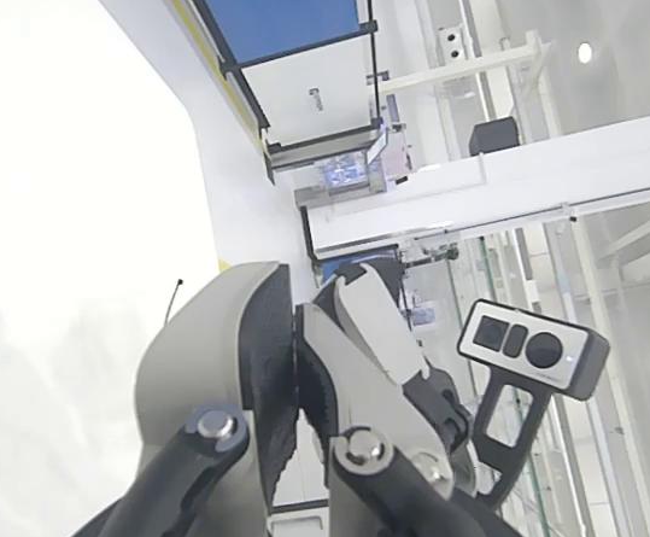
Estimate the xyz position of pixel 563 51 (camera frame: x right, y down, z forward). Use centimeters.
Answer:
(172.7, -157.4, 429.5)

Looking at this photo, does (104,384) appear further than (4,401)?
Yes

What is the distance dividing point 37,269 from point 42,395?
0.083 meters

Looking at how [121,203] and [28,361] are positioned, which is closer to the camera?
[28,361]

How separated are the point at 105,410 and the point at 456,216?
9.463 ft

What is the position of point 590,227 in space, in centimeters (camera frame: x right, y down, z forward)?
(195.9, -30.0, 436.2)

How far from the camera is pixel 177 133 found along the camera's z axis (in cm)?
69.8

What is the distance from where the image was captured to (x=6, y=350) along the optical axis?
0.312 meters

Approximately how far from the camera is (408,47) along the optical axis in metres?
4.373

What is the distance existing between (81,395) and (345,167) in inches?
133.52

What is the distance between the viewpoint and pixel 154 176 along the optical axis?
1.955 ft

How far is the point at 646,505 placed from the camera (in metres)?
4.141

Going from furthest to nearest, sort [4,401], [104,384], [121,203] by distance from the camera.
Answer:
[121,203]
[104,384]
[4,401]

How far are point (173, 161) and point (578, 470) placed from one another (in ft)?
16.200

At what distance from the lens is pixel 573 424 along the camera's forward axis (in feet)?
15.630

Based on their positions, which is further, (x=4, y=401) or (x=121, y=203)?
(x=121, y=203)

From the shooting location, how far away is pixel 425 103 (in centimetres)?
450.2

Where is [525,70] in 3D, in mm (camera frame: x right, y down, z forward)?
(1542, -1527, 4559)

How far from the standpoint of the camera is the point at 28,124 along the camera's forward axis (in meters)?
0.378

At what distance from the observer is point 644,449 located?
13.775 ft

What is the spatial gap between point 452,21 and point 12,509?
15.287ft

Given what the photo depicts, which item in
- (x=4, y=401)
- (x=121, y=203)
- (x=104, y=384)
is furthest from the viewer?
(x=121, y=203)

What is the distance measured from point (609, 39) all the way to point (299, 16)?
2.381 m
